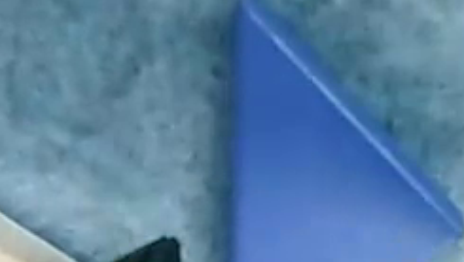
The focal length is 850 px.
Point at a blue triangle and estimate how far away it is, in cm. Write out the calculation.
Pixel: (339, 221)
Edges: (233, 197), (451, 201)
Span in pixels = √((451 − 233)² + (201 − 197)²) = 218 px
True span ≈ 3.2 cm
Depth = focal length × true span ÷ span in pixels = 850 × 3.2 ÷ 218 = 12.5 cm
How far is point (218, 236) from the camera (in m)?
0.136
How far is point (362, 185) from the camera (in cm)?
12.3
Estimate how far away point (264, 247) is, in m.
0.126
